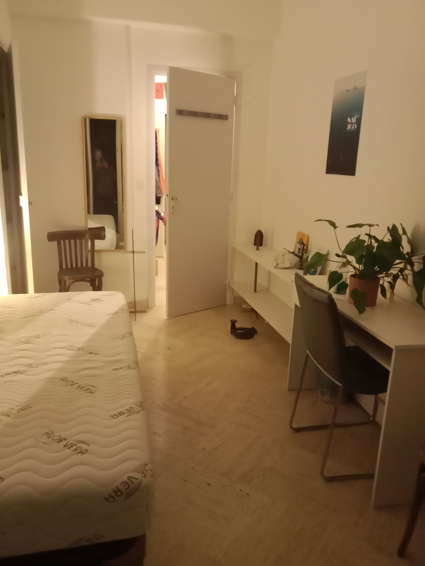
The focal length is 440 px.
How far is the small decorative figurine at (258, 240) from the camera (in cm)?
364.2
